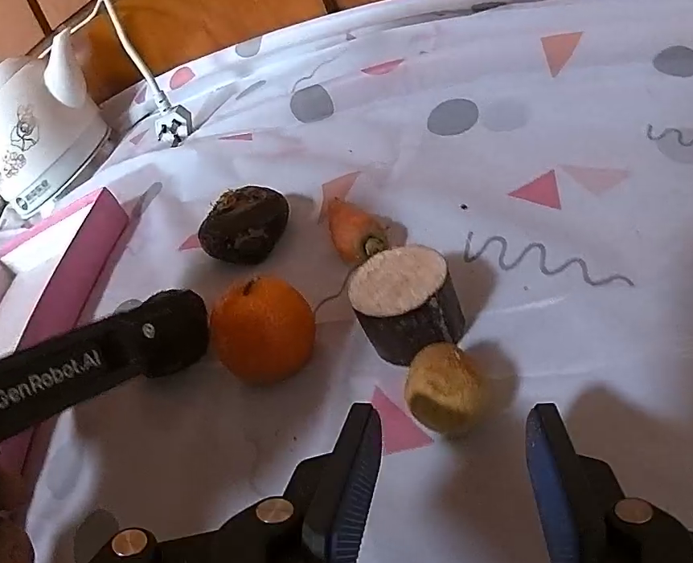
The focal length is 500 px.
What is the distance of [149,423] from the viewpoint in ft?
0.642

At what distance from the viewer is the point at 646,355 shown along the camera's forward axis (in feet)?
0.439

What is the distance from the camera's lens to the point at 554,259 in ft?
0.570

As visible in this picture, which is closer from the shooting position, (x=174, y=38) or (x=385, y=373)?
(x=385, y=373)

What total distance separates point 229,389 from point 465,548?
111 millimetres

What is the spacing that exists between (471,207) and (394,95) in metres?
0.121

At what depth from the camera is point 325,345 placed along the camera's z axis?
7.49 inches

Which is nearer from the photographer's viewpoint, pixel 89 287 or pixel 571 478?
pixel 571 478

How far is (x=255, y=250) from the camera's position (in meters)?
0.235

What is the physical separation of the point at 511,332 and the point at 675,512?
0.082 meters

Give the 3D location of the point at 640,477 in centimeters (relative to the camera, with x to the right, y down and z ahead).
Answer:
(7.8, 5.5, 11.0)

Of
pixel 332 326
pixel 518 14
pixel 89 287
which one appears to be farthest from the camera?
pixel 518 14

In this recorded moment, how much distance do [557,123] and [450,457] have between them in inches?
7.20

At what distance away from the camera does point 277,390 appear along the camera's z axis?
0.602 ft

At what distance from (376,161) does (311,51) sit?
0.216 m

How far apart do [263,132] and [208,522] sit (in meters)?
0.253

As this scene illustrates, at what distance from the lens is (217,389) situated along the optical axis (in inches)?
7.68

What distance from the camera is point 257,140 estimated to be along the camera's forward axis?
32.5cm

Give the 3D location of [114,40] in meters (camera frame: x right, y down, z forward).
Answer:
(-0.293, -0.280, 0.499)

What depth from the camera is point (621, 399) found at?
0.128 m

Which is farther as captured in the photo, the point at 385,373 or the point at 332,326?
the point at 332,326

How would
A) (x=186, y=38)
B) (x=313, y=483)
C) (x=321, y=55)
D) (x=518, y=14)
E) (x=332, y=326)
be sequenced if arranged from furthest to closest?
(x=186, y=38) → (x=321, y=55) → (x=518, y=14) → (x=332, y=326) → (x=313, y=483)

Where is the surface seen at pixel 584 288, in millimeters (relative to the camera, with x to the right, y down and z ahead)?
(83, 3, 160)
